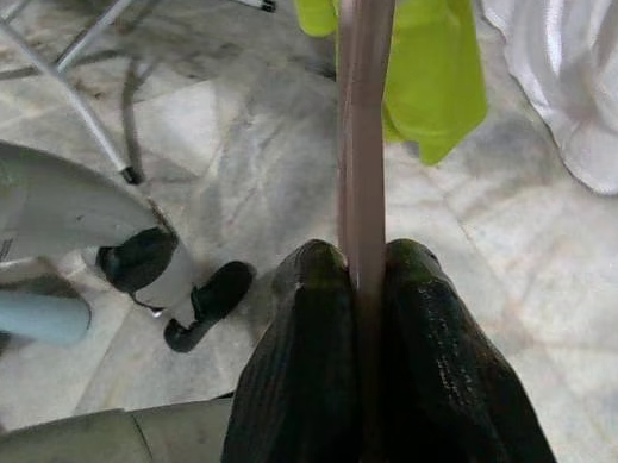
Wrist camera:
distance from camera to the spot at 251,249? Approximately 90.2 cm.
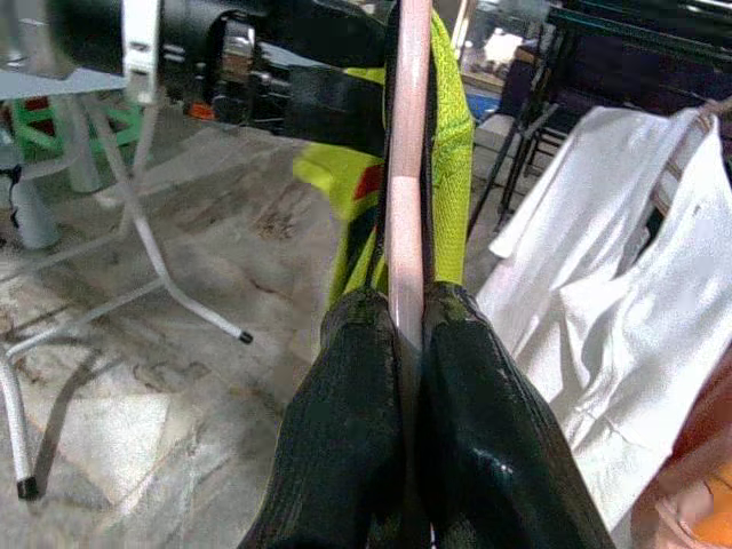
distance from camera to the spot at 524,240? Approximately 75.8 cm.
